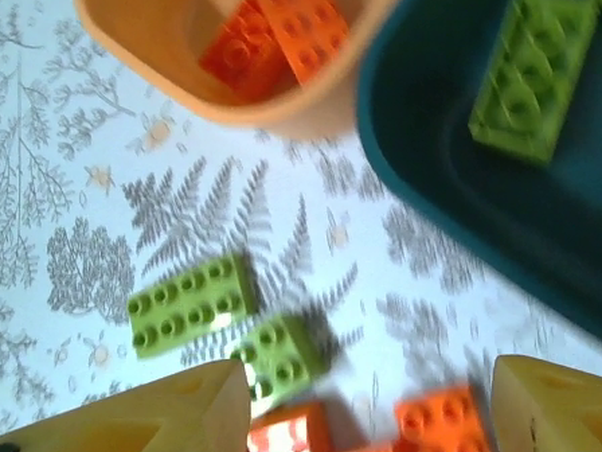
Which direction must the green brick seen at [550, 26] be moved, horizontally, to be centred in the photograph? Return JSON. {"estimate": "left"}
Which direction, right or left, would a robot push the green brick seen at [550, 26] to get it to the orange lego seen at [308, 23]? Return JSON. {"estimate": "left"}
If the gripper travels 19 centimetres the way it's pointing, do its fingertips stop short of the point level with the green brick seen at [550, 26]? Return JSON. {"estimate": false}
